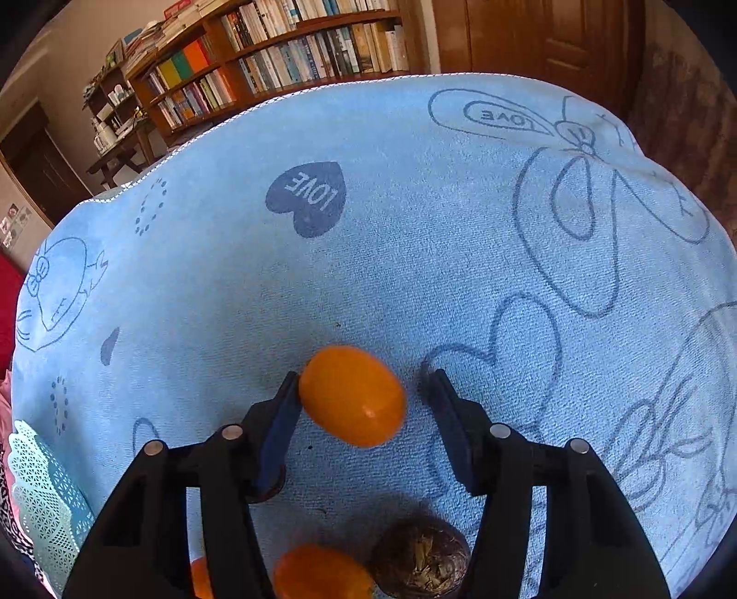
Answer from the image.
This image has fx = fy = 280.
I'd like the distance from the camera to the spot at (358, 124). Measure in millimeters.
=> Approximately 224 mm.
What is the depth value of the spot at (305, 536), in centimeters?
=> Roughly 9.8 cm.
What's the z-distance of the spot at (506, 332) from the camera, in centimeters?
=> The camera is 12.4 cm from the spot at (506, 332).
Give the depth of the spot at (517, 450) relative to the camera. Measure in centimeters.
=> Around 6.4 cm.
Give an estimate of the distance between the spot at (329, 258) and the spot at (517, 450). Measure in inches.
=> About 5.4 in.
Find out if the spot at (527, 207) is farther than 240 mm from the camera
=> no
